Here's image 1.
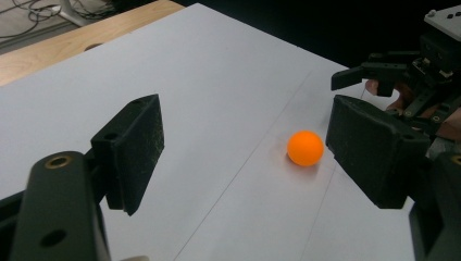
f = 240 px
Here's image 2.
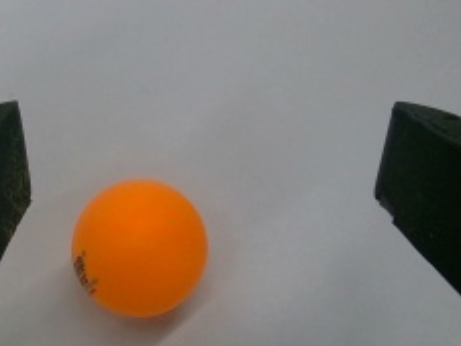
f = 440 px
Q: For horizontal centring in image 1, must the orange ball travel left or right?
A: left
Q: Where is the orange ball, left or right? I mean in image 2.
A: left
